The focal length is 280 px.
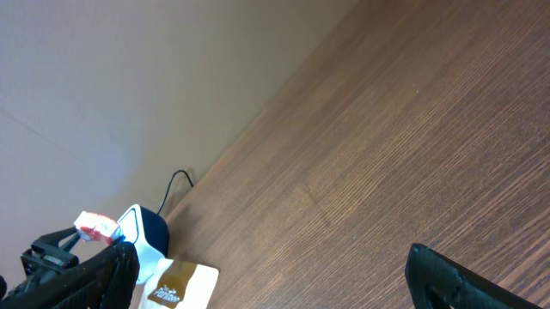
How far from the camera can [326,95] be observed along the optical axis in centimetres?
45.6

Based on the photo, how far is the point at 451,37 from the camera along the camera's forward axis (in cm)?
32.5

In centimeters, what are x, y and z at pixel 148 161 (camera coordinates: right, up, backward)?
(-26.7, -1.8, -59.7)

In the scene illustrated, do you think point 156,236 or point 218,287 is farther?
point 156,236

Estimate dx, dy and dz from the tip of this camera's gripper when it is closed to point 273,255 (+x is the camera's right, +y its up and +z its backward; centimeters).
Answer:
(0.2, -8.2, -22.6)

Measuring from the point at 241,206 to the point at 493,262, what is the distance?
0.323 meters

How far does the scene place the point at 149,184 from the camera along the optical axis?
614mm

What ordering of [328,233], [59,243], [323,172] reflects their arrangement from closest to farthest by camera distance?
[328,233]
[323,172]
[59,243]

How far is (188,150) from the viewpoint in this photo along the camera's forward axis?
61.3cm

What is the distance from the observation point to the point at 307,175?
0.366 m

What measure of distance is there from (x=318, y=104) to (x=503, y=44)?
0.241 meters

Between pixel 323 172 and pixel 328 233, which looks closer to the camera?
pixel 328 233

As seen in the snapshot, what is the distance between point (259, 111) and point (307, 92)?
0.487 feet

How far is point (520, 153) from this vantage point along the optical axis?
202 millimetres

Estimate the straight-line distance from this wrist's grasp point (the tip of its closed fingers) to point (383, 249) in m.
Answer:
0.172

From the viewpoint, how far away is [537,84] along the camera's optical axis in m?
0.222

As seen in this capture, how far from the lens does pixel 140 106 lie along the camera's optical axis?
55.3cm

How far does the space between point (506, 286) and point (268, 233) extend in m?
0.236

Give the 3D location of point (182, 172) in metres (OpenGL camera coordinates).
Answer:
(-0.202, -0.042, -0.627)

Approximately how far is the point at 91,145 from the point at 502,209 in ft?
2.089

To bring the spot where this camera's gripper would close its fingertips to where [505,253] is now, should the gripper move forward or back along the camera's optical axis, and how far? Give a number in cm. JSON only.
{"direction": "forward", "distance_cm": 7.9}

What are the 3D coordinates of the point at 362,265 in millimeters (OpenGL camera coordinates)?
(77, -96, -237)

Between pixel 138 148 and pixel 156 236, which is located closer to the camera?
pixel 156 236

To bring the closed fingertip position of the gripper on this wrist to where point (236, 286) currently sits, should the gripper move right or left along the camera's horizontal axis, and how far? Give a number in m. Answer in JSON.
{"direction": "left", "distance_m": 0.043}

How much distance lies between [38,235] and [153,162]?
28.8 centimetres

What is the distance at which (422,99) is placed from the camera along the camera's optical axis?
0.986ft

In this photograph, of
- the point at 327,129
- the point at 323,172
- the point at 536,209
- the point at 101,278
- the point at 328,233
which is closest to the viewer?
the point at 101,278
